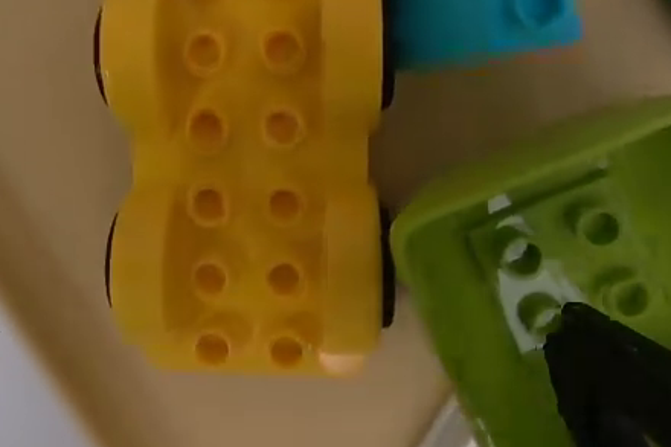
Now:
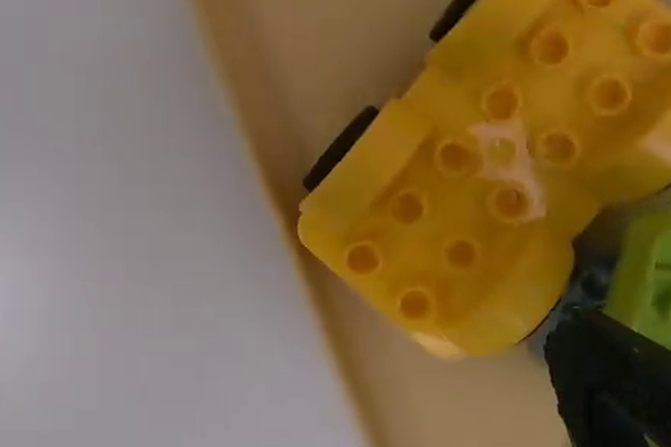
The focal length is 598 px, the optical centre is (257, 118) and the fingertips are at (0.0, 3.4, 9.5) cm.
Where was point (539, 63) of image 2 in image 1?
[204, 70]
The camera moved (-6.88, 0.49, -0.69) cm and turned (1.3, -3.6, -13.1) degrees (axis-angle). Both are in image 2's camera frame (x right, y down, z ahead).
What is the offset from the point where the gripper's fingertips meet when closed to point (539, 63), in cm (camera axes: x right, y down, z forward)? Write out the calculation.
Match in image 1: (204, 70)
Lens distortion: small
Corrected for the turn = (204, 70) rotated by (-1.3, 3.6, 13.1) degrees = (252, 77)
Shift in x = 252 - 539 = -287 px
Pixels from centre = 252 - 257 = -5 px
Depth = (focal length * move right - pixels from centre * move ahead) / shift = (598 * (-6.88) - (-5) * (-0.69)) / (-287) = (-4114.24 - 3.45) / (-287) = -4117.69 / (-287) = 14.3 cm
Right of the camera = (x - centre x) * depth / focal length = (539 - 257) * 14.3 / 598 = 6.7 cm
Down from the camera = (y - centre y) * depth / focal length = (63 - 118) * 14.3 / 598 = -1.3 cm
Offset = (right, down, depth) - fingertips = (6.7, -1.3, 14.3) - (0.0, 3.4, 9.5) = (6.7, -4.7, 4.8) cm
Between the fingers? no
